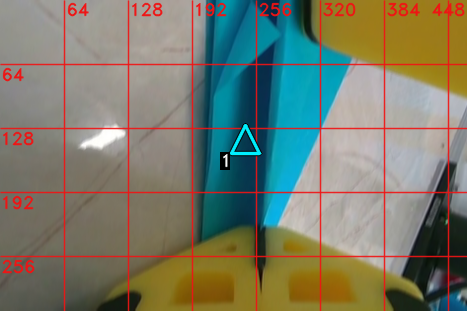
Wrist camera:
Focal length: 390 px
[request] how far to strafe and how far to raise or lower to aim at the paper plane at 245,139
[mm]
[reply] 4 to the left, 27 up
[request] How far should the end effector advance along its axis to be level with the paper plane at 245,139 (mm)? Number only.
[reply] 5
